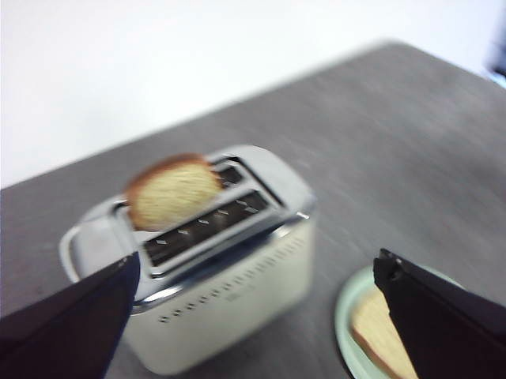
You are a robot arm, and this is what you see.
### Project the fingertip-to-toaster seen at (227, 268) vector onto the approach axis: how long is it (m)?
0.188

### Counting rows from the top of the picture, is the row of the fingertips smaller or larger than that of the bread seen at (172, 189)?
Larger.

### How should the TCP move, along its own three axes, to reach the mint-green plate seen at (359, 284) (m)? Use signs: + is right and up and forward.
(0.142, -0.232, 0.315)

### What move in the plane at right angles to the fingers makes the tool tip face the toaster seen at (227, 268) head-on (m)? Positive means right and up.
(-0.031, -0.125)

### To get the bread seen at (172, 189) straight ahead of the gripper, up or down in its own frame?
down

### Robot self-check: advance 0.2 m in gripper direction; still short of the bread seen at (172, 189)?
Yep.

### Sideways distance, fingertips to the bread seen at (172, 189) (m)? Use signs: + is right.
-0.094

